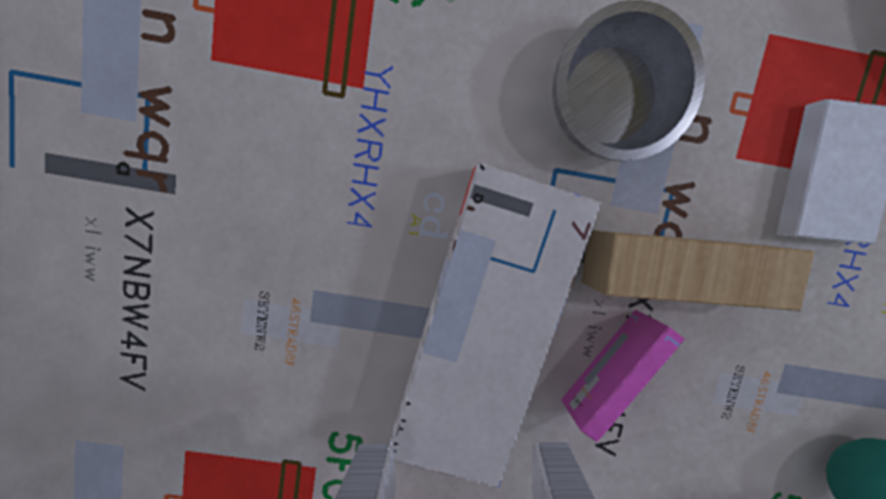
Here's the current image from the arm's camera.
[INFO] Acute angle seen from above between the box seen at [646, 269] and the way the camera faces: 81°
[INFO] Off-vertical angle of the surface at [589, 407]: 1°
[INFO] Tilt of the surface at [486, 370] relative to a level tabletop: 0°
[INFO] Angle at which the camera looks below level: 85°
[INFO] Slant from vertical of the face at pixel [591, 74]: 90°
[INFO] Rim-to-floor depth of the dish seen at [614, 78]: 2cm
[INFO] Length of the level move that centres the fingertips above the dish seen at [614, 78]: 15cm
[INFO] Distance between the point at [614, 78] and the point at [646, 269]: 9cm
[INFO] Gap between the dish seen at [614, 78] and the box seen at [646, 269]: 3cm
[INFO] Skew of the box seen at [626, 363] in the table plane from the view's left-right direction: 54°
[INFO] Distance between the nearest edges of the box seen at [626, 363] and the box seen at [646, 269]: 1cm
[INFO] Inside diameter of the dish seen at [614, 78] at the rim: 5cm
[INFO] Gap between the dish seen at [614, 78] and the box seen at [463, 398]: 2cm
